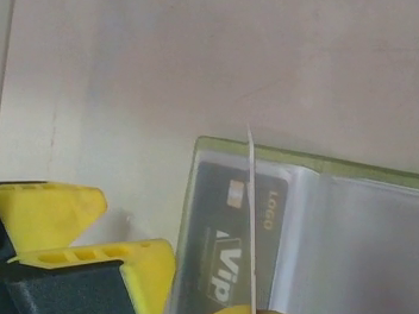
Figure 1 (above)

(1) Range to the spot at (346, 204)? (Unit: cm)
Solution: 17.0 cm
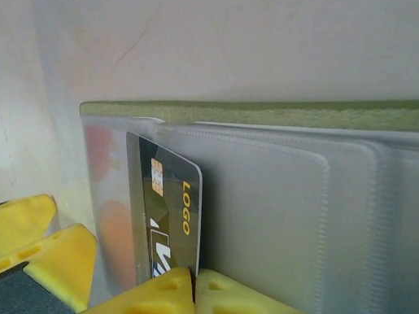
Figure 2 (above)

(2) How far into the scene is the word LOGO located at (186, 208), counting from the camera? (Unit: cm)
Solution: 9.7 cm
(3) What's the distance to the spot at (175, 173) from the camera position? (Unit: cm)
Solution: 10.0 cm
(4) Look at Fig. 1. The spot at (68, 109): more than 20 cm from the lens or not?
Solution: yes
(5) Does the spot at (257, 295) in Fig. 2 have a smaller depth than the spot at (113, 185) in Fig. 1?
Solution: yes
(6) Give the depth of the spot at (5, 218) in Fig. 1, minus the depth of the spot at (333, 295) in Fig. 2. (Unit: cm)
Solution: 19.3 cm
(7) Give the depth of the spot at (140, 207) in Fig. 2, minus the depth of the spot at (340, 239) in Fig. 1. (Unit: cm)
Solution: -4.4 cm
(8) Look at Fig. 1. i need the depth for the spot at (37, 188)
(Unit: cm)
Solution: 27.8 cm
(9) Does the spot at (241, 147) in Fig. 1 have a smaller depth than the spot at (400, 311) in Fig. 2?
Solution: no
